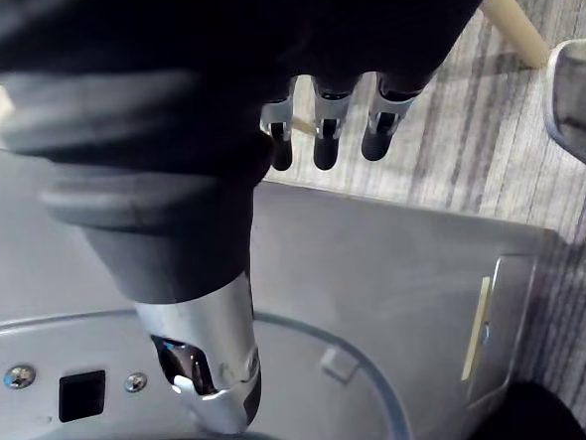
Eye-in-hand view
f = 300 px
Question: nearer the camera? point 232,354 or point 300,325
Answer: That would be point 232,354.

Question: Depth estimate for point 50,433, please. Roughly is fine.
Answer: The camera is 110 mm from point 50,433.

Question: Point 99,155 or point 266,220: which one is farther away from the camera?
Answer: Point 266,220, it's more distant.

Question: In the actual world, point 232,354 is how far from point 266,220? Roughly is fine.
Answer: The distance is about 90 mm.

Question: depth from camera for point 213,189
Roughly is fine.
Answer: The depth is 56 mm.

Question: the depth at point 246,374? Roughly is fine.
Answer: 77 mm from the camera.

